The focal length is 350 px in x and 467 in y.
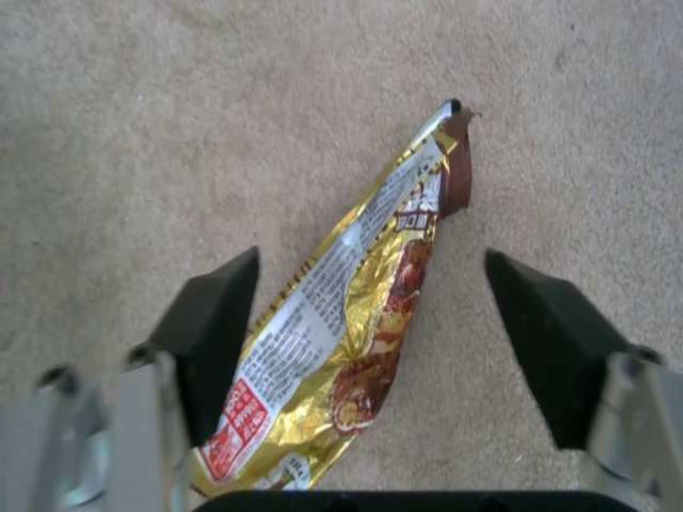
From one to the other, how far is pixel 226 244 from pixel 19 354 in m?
0.128

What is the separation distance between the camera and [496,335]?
0.668 ft

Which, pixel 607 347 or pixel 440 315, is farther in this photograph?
pixel 440 315

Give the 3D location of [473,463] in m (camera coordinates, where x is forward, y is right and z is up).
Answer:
(0.195, 0.074, -0.089)

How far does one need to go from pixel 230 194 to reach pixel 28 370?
0.139 metres

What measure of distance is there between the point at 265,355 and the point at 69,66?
199 millimetres

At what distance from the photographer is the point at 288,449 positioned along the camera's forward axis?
0.173 m

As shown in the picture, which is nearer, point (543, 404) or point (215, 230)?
point (543, 404)

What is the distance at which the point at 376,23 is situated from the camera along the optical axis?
0.761 feet

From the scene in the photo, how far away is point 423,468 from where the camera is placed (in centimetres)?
19.5

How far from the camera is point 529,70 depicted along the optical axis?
22.8cm

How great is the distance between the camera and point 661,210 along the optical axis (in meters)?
0.214

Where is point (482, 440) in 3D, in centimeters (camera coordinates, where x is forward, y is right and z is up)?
(19.6, 7.9, -8.0)

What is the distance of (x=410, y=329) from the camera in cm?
20.5

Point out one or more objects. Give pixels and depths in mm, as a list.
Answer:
- wrapper [341, 321]: 188 mm

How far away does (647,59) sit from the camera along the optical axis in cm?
22.9

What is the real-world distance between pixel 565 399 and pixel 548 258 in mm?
137

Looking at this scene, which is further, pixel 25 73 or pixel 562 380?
pixel 25 73
